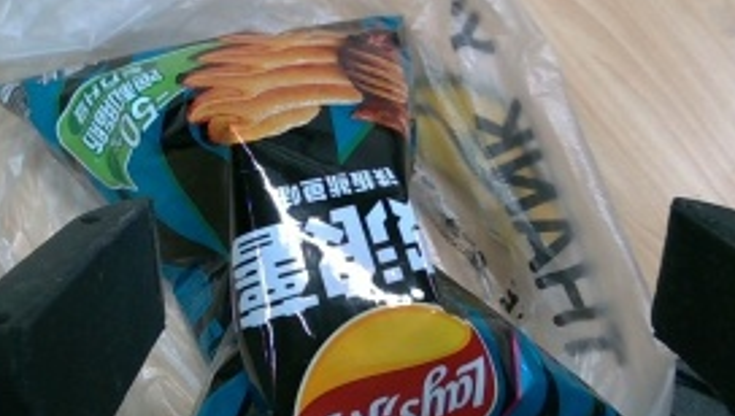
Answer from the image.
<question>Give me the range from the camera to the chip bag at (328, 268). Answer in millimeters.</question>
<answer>It's 148 mm away.</answer>
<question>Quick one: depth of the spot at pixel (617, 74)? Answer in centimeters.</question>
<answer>I'd say 33.6 cm.</answer>
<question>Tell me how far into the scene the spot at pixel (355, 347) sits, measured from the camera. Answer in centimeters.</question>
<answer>I'd estimate 14.6 cm.</answer>
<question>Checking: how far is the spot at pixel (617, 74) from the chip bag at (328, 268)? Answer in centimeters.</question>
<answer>That's roughly 25.9 cm.</answer>
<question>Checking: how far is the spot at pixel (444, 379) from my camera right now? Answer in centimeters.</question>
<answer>Looks like 15.4 cm.</answer>
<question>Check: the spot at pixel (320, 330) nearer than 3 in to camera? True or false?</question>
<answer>false</answer>
